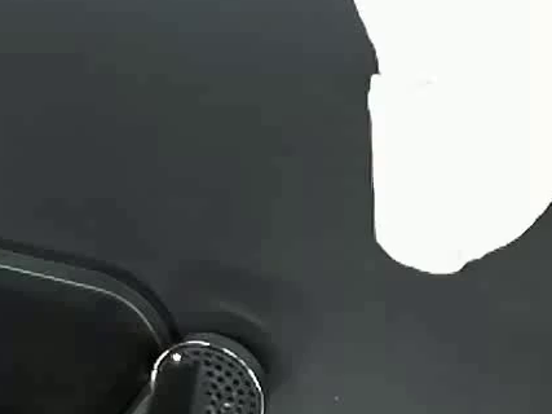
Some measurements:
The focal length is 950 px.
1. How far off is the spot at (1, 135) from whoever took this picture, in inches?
The spot at (1, 135) sits about 27.6 inches away.
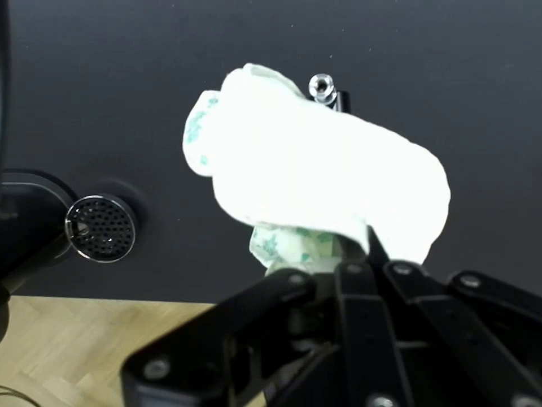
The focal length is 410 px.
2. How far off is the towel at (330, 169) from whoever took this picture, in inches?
The towel at (330, 169) sits about 6.1 inches away.
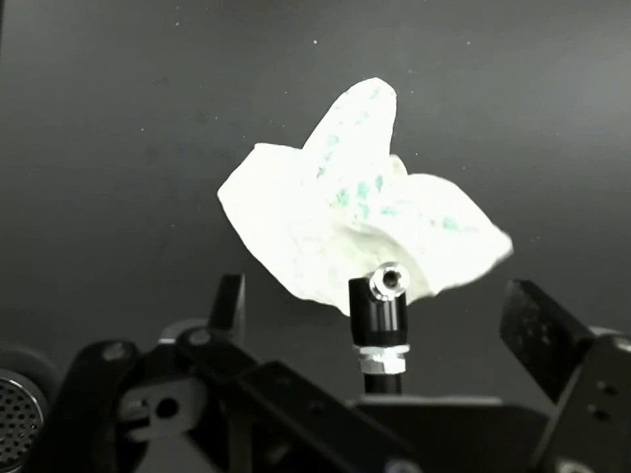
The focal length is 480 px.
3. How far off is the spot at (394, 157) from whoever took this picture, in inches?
The spot at (394, 157) sits about 17.7 inches away.
